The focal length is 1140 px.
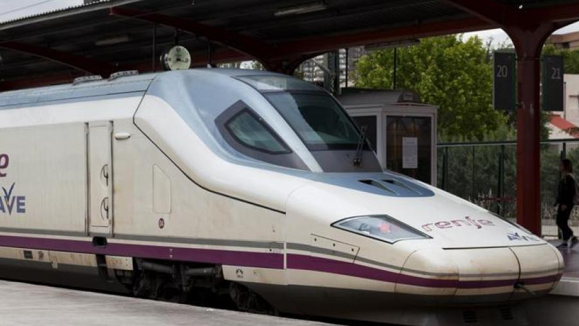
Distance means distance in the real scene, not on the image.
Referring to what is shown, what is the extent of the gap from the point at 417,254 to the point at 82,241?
5.60 meters

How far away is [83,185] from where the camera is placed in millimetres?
14613

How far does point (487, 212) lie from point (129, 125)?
4453 mm

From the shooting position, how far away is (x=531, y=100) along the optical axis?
1808cm

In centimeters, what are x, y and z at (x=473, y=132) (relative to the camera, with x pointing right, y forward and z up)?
(1018, 6471, 170)

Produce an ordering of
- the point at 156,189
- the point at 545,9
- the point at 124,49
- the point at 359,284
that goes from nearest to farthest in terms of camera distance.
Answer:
the point at 359,284
the point at 156,189
the point at 545,9
the point at 124,49

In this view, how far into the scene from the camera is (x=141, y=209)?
13.5 m

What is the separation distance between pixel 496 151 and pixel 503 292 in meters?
15.2

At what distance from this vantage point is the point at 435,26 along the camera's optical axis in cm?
1955

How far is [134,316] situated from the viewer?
1112cm

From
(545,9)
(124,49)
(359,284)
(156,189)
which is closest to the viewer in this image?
(359,284)

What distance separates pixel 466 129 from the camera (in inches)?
2514

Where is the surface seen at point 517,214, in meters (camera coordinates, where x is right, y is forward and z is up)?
(3.51, 17.98, -0.79)

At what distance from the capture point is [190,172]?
41.7 ft

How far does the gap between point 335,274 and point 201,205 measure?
210 cm

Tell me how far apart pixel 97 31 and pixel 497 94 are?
7.44 m

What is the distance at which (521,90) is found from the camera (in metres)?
18.0

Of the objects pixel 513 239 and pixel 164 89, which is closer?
pixel 513 239

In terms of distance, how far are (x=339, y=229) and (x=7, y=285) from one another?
17.5ft

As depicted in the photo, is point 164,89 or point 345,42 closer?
point 164,89

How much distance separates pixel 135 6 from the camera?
60.9 feet

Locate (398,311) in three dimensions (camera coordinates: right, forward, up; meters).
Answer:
(1.04, 11.02, -1.42)

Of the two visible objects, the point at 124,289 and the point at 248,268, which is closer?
the point at 248,268
